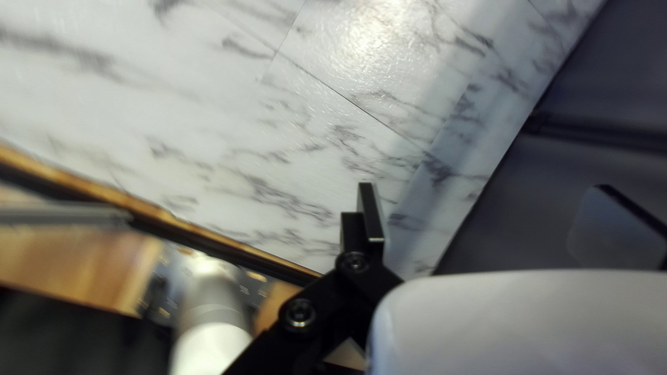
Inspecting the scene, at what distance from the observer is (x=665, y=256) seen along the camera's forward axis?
0.111m

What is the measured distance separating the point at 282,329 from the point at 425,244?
64.9 centimetres

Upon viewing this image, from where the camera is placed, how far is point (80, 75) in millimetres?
451

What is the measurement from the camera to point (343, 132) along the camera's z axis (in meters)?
0.585

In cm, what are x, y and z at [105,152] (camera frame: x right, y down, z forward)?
(-28.8, -5.0, 48.5)

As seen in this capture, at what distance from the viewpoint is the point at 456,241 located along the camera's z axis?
28.67 inches

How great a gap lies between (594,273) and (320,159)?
1.686 feet

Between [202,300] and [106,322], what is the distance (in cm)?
14.9

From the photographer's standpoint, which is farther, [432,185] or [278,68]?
[432,185]

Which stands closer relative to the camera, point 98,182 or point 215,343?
point 215,343

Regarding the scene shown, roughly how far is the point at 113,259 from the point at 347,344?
1.463 ft

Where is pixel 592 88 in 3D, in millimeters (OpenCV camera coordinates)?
(467, -175, 632)

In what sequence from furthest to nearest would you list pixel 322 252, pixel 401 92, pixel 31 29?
pixel 322 252 > pixel 401 92 > pixel 31 29

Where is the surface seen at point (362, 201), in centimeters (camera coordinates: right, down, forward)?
(1.4, 0.4, 13.0)

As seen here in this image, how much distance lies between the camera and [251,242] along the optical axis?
588mm

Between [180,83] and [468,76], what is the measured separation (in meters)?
0.462

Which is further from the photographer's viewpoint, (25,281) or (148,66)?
(25,281)

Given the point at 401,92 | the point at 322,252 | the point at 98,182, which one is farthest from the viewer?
the point at 322,252

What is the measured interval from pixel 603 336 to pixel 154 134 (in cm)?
52.5

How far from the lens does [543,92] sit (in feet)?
2.255

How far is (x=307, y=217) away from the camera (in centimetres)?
60.8

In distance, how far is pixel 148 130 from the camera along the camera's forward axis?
49.4 centimetres

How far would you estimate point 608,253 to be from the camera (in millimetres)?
130
